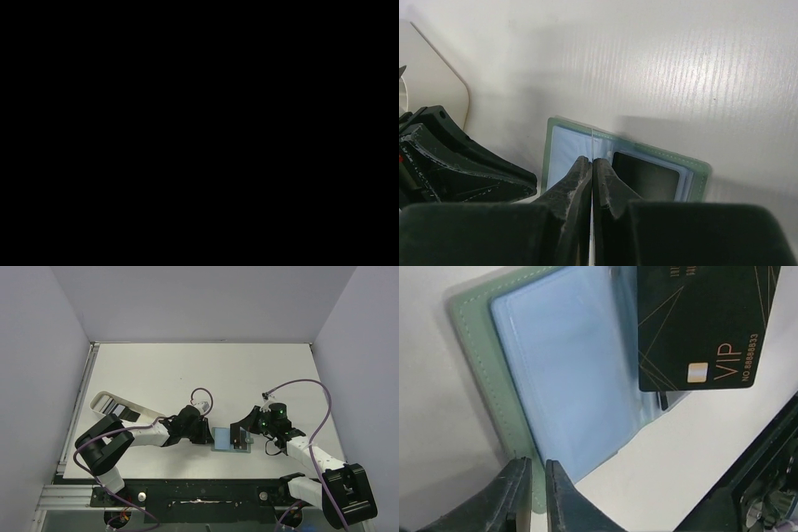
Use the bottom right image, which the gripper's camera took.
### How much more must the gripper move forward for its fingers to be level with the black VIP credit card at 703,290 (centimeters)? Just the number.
5.6

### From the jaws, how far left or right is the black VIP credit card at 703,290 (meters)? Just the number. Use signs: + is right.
0.068

